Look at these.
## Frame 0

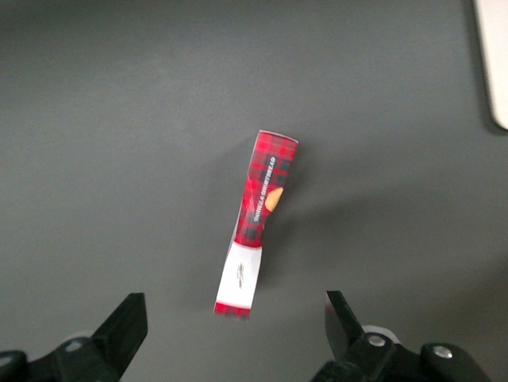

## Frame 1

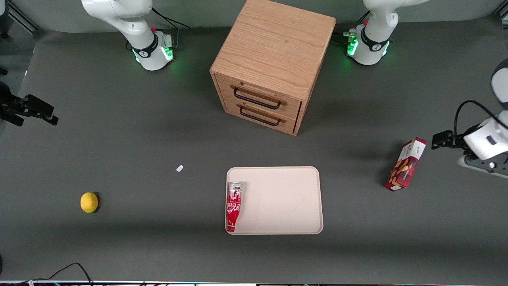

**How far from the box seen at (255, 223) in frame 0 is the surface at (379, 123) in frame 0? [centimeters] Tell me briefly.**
The distance is about 22.0 cm.

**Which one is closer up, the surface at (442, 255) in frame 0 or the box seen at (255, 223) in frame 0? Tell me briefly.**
The box seen at (255, 223) in frame 0 is closest.

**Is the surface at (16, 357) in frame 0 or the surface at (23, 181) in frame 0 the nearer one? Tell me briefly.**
The surface at (16, 357) in frame 0 is nearer the lens.

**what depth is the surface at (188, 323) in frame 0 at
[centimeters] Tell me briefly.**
The surface at (188, 323) in frame 0 sits about 46.1 cm away.

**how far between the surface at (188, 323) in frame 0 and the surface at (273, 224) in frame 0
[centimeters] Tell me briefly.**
Straight line: 19.9 cm.

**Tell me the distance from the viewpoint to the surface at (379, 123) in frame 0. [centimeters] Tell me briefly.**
Its depth is about 40.6 cm.

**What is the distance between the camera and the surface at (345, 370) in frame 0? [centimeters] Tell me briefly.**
It's roughly 8.2 cm from the lens.

